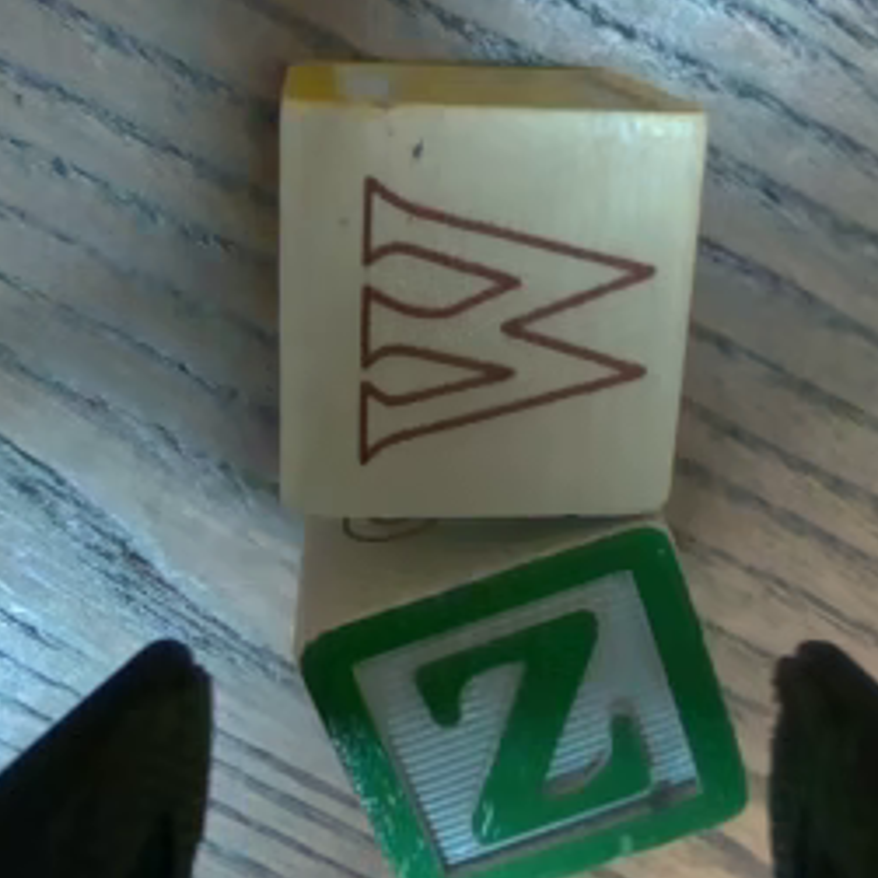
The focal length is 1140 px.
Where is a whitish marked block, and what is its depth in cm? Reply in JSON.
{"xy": [491, 187], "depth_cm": 7.7}
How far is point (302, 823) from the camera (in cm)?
12.6
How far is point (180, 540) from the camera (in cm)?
11.4
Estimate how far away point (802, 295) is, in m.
0.114
